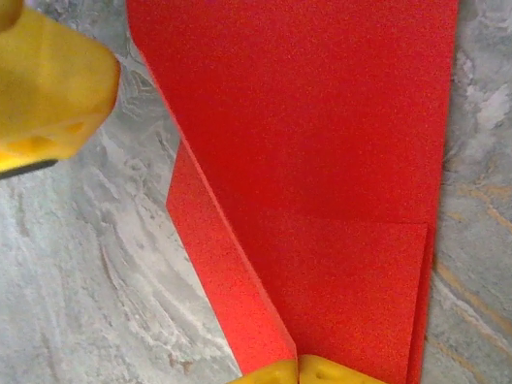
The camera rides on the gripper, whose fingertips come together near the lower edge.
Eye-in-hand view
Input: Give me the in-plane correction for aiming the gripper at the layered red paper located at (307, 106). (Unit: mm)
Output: Right 3 millimeters, then up 59 millimeters
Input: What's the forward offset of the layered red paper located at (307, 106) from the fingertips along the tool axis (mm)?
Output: Roughly 44 millimeters
